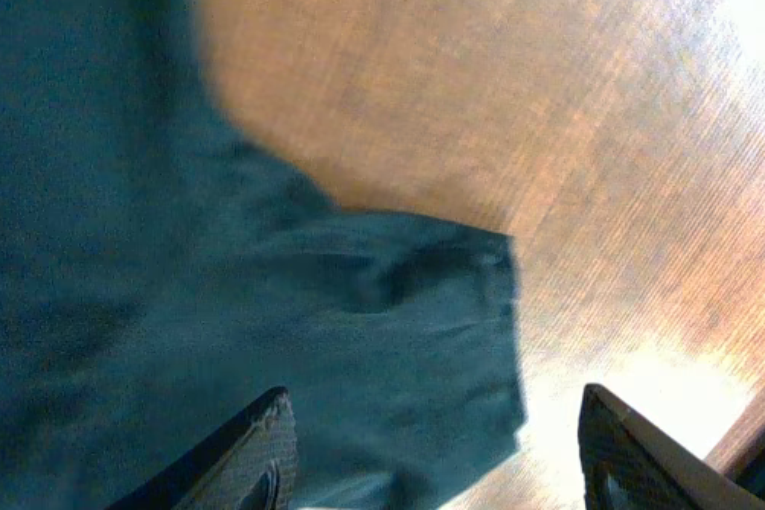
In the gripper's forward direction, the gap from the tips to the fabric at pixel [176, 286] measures 5.0 centimeters.
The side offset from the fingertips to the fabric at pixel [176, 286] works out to 7.5 centimeters left.
